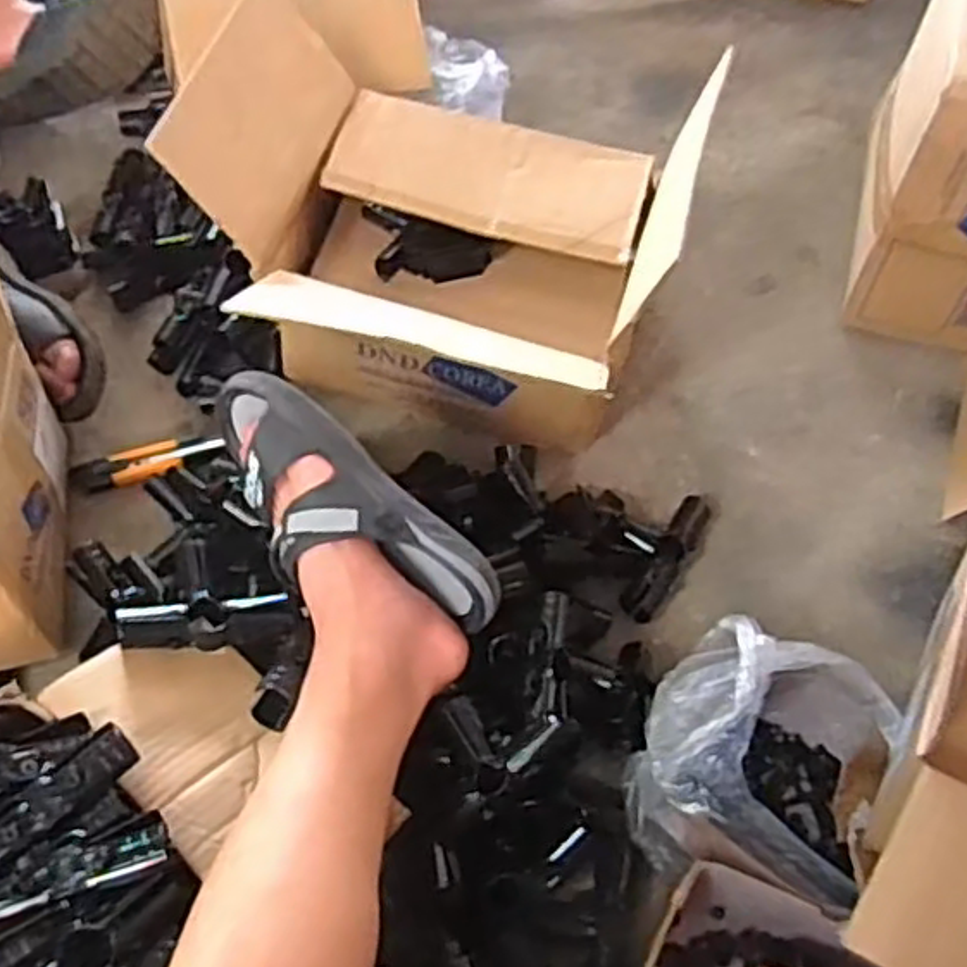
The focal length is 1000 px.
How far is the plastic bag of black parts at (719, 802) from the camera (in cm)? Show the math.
Opposite edges: (744, 617), (672, 872)
True size ≈ 21.0 cm
Size in pixels = √((744 - 672)² + (872 - 617)²) = 265 px
Depth = focal length × true size / size in pixels = 1000 × 21.0 / 265 = 79.2 cm
